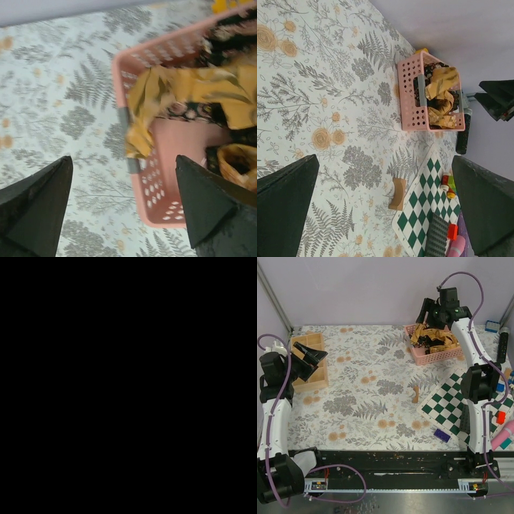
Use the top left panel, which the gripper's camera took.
To reach the basket at 153,187, the hand has to go right.
In the pointing direction, the distance still to close between the jaws and the basket at 153,187 is 5.3 cm.
